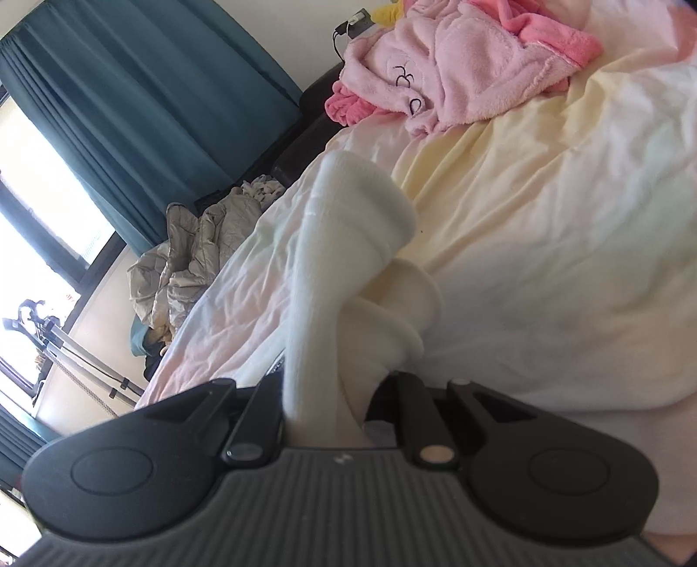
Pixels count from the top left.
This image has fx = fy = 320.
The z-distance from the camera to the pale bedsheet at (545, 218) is twenty centimetres.
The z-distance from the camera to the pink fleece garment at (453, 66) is thirty-three centimetres.
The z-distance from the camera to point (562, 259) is seventeen centimetres.
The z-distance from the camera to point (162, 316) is one hundred six centimetres.
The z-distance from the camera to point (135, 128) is one hundred twenty-one centimetres.
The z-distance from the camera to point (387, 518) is four centimetres.
